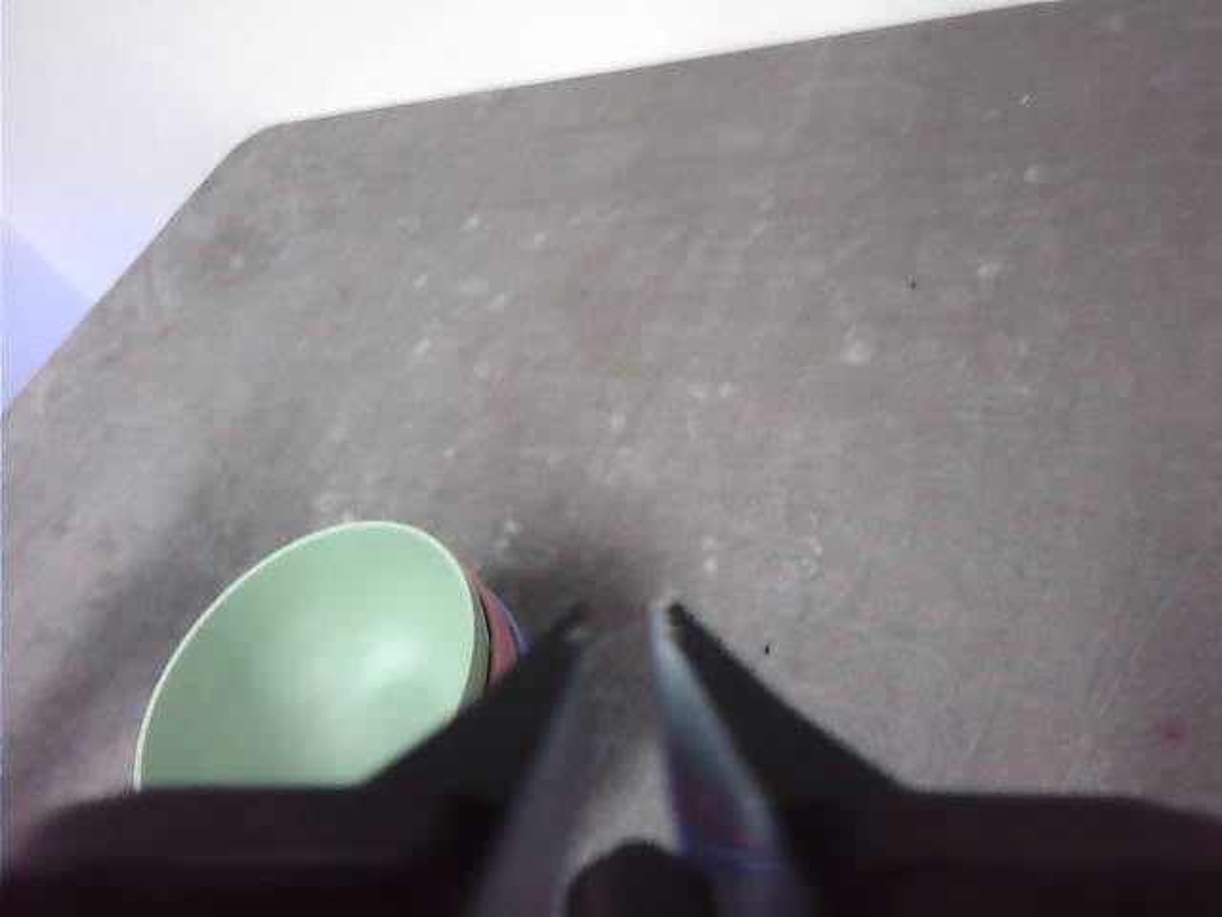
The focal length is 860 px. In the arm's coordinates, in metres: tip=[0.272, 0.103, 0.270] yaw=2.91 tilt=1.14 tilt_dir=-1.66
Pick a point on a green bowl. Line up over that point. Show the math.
Green bowl: pixel (346, 648)
Going straight down, the gripper lands: below the picture
Offset right in the picture ≈ -0.198 m
Offset up in the picture ≈ 0.137 m
Picture right, in the arm's axes = (cos(yaw), sin(yaw)) = (cos(2.91), sin(2.91)) = (-0.973, 0.230)
Picture up, in the arm's axes = (-sin(yaw), cos(yaw)) = (-0.230, -0.973)
Move = offset right × picture right + offset up × picture up = -0.198 × (-0.973, 0.230) + 0.137 × (-0.230, -0.973) = (0.161, -0.179) m
Target = tip + move = (0.272, 0.103) + (0.161, -0.179) = (0.433, -0.076) m
Distance to move = √(0.161² + (-0.179)²) = 0.241 m
Already lined up (within 0.02 m)? 0.241 ≥ 0.02, so no
